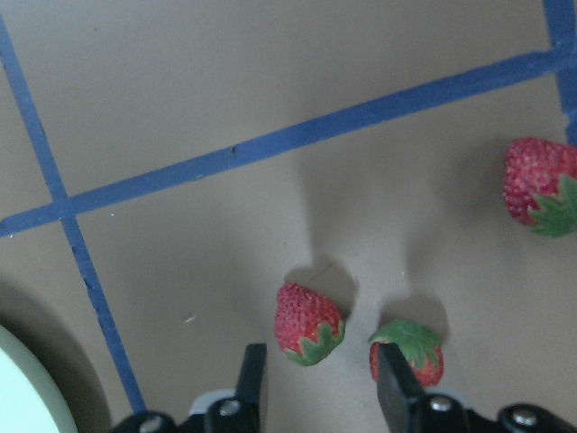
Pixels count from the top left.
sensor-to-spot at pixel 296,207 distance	0.191m
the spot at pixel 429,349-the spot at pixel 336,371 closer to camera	the spot at pixel 429,349
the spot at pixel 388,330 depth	0.179m
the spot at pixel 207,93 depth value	0.188m
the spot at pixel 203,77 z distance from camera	0.187m
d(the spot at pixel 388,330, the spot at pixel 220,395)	0.093m
